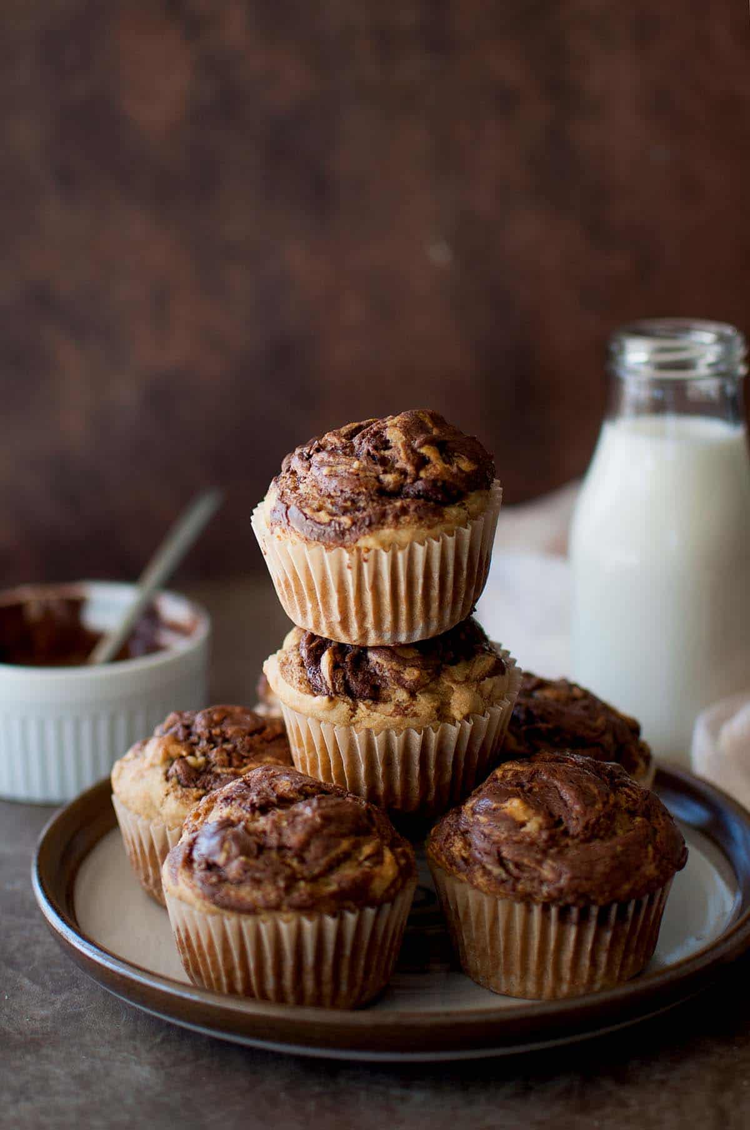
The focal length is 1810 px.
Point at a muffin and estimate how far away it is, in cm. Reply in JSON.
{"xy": [556, 875], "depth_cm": 46.5}
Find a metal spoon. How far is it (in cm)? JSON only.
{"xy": [158, 571], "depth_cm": 69.7}
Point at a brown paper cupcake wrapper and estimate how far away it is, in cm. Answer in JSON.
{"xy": [383, 582], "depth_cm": 48.7}
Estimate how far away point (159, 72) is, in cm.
84.4
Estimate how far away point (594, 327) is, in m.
0.919
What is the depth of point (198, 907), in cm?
45.7
